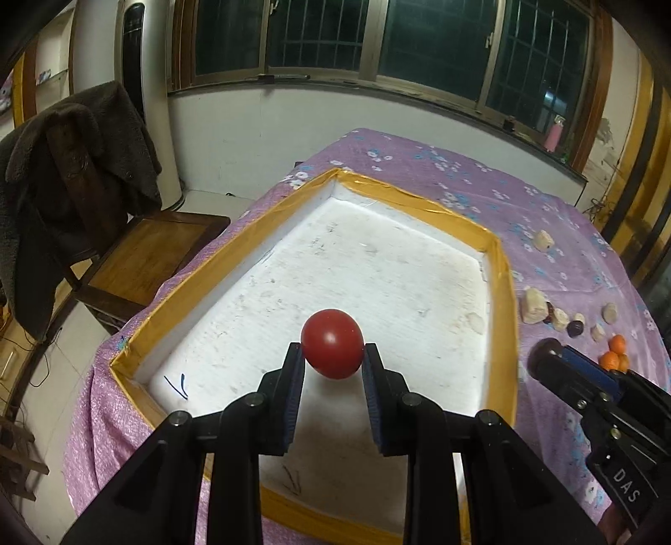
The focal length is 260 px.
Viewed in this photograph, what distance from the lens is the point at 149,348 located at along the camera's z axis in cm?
12.7

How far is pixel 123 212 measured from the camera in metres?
0.63

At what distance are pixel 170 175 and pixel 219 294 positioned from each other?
1.76 meters

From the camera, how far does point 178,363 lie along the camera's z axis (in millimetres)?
147

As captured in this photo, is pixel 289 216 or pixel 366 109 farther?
pixel 366 109

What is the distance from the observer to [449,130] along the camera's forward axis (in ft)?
3.36

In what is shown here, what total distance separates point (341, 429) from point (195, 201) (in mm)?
1937

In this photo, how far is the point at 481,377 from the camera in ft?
0.57

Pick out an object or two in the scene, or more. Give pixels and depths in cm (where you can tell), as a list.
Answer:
- brown coat (126, 133)
- white foam tray (501, 302): 20.3 cm
- round red fruit (332, 349): 10.4 cm

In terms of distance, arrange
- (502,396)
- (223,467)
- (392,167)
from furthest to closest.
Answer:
(392,167) > (502,396) > (223,467)

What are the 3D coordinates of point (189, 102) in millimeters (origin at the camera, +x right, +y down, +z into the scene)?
(-944, -1191, 1193)

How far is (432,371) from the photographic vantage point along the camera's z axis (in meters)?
0.17

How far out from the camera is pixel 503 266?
224mm

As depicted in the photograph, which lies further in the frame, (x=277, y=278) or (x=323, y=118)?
(x=323, y=118)

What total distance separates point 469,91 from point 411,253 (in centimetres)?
131.7

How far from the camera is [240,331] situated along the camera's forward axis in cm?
17.4

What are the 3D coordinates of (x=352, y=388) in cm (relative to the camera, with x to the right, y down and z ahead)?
(1.3, 6.9, 16.0)

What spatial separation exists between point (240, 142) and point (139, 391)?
162.9 cm
